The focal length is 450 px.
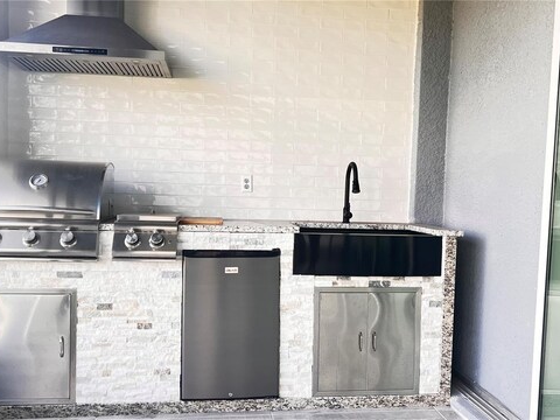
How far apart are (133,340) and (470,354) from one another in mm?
1885

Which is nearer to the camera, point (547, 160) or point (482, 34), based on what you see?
point (547, 160)

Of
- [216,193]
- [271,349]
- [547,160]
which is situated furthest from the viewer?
[216,193]

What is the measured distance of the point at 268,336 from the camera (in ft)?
7.67

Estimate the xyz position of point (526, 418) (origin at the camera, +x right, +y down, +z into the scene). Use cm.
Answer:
(114, 96, 207)

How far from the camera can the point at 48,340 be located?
220cm

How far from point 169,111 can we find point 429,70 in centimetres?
173

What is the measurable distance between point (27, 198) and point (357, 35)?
2254 millimetres

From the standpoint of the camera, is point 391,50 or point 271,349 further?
point 391,50

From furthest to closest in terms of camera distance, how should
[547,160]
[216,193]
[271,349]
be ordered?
[216,193] > [271,349] > [547,160]

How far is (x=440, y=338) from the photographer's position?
2423 millimetres

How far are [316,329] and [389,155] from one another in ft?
4.48

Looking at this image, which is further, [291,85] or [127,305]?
[291,85]

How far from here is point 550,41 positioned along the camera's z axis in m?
1.98

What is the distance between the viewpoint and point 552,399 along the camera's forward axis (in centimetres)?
193

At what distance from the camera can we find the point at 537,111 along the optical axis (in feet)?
6.74

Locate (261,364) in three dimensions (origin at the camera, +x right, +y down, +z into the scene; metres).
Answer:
(-0.09, 0.80, 2.33)

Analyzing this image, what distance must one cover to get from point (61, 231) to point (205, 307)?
790 millimetres

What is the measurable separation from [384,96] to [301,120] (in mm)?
600

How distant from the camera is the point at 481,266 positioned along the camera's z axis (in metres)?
2.51

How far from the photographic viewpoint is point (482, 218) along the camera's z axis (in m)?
2.50

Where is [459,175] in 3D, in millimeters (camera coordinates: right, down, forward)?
(1115, -214, 2791)

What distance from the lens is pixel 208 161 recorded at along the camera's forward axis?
2.97 meters
